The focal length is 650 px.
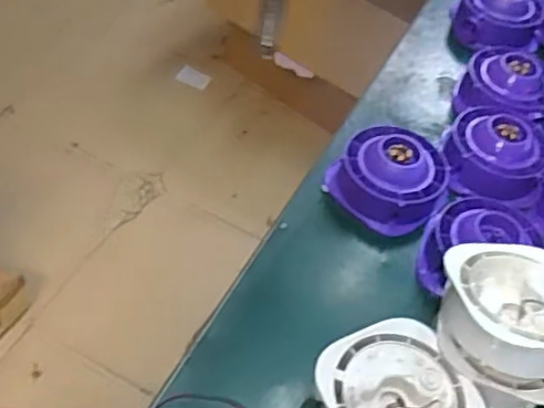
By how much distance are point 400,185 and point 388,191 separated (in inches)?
0.64

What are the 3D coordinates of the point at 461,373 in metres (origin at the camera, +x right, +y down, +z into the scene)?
(0.180, 0.163, 0.624)

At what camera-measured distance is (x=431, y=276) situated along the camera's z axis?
0.764 m

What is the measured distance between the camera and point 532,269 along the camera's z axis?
2.167 ft

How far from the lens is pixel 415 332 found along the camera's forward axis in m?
0.648

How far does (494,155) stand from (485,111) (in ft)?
0.237

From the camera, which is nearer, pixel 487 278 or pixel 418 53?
pixel 487 278

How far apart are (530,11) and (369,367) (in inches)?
27.56

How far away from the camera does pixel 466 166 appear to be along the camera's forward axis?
849 mm

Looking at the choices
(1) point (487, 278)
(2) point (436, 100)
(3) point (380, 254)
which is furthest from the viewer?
(2) point (436, 100)

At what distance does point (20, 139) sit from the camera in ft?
6.203

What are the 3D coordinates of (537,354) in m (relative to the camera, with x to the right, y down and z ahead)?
(0.231, 0.132, 0.573)

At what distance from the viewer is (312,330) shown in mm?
781

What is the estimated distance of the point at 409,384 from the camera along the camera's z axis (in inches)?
24.51

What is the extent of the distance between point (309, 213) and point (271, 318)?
0.138m

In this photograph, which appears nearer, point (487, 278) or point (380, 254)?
point (487, 278)

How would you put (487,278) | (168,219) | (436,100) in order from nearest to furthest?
1. (487,278)
2. (436,100)
3. (168,219)

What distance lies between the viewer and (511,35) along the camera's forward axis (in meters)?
1.060

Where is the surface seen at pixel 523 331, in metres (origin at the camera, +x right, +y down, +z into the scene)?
(0.223, 0.114, 0.585)

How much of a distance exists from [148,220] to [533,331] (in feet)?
4.090

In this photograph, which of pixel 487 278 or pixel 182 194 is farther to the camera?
pixel 182 194

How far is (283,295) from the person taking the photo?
77.9cm

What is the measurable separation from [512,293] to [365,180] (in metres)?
0.227
